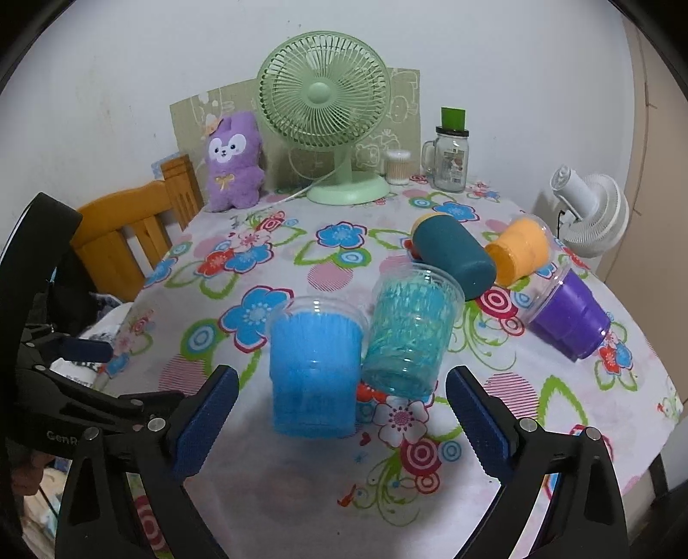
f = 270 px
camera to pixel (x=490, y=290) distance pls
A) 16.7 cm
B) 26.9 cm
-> B) 26.9 cm
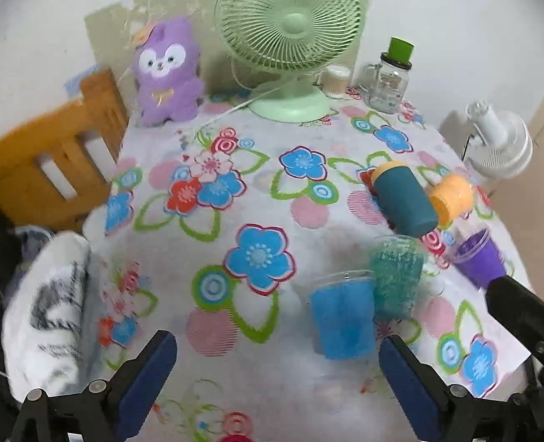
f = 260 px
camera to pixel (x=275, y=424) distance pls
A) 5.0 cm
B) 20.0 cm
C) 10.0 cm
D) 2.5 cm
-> B) 20.0 cm
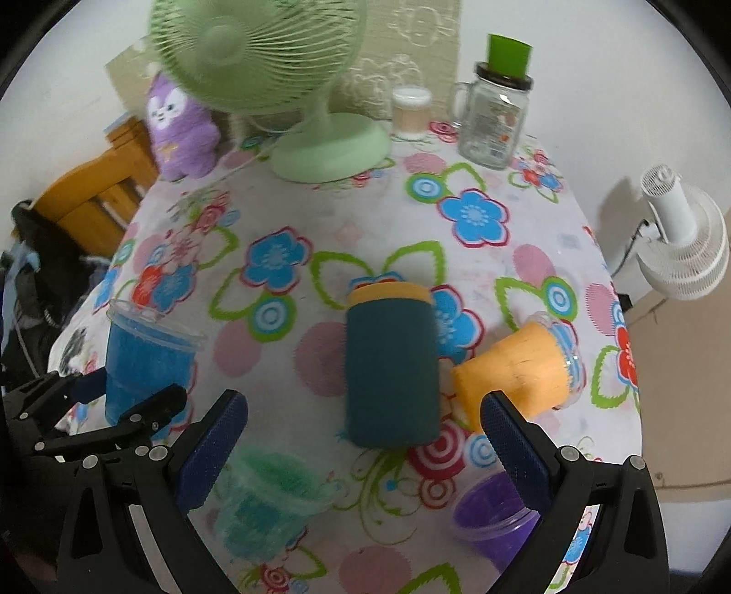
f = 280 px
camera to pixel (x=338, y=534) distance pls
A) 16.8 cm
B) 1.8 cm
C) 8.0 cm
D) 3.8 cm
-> A) 16.8 cm
